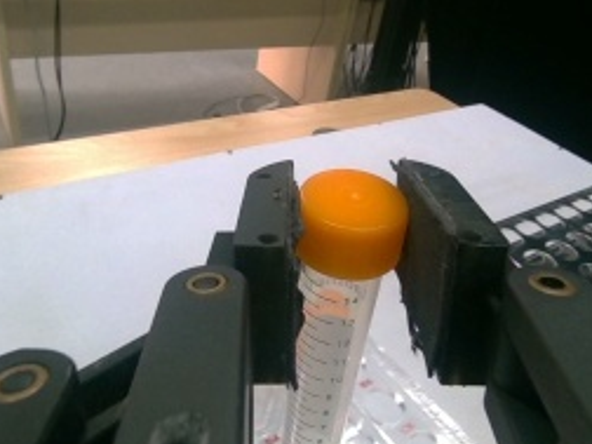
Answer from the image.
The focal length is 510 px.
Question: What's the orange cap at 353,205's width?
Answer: 19 millimetres.

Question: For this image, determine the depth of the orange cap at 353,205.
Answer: 100 millimetres.

